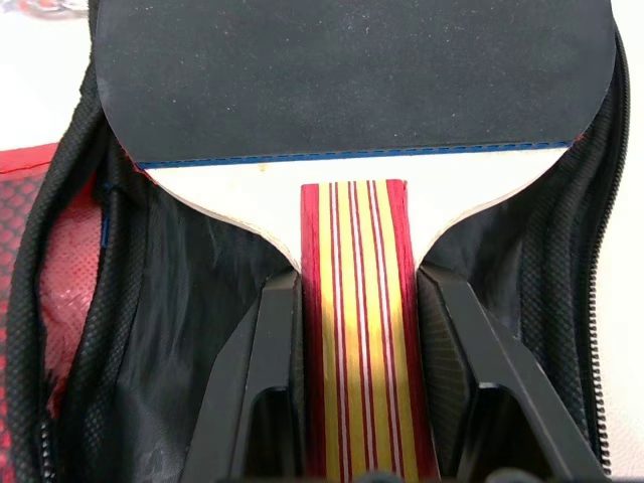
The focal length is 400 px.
The table tennis paddle @ (x=352, y=70) appears at a camera distance of 4.4 inches.
Of the surface at (x=155, y=65) and the surface at (x=373, y=305), the shallower in depth is the surface at (x=373, y=305).
The distance from the table tennis paddle @ (x=352, y=70) to the surface at (x=89, y=190) is 3.4 inches.
Of the surface at (x=20, y=438) and the surface at (x=534, y=43), the one farther from the camera is the surface at (x=534, y=43).
The camera's distance to the surface at (x=371, y=68) comes out to 4.4 inches.
In this image, the depth of the surface at (x=564, y=71) is roughly 4.4 inches.
